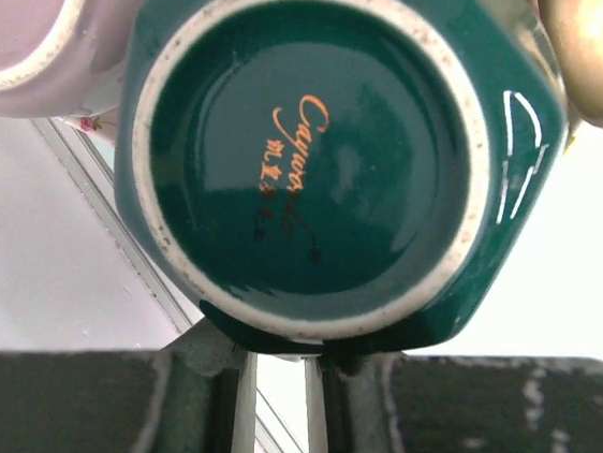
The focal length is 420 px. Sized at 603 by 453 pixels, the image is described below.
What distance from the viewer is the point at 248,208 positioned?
0.212ft

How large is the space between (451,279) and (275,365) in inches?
6.56

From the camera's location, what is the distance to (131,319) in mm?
260

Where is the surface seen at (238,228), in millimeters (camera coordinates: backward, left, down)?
(-66, 10, 0)

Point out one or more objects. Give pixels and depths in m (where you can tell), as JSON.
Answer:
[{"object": "green mug", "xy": [308, 159], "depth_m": 0.062}, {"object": "cream mug", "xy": [587, 52]}, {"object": "pale mug", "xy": [8, 30], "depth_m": 0.087}]

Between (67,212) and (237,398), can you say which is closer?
(237,398)

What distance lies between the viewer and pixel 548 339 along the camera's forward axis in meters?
0.17

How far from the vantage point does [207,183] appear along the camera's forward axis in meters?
0.07

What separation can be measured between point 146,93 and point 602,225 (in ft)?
0.53

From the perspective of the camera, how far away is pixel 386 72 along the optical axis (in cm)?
5.8

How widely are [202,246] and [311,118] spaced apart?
2.6 cm

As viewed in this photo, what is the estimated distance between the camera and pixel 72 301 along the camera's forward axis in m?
0.23

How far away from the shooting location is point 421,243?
6.2cm

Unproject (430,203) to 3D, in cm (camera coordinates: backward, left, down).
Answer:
(-6.1, -1.9, -0.3)

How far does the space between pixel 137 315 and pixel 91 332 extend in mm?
35

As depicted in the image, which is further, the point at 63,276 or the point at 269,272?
the point at 63,276

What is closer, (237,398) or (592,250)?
(237,398)

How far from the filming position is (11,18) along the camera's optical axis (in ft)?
0.28
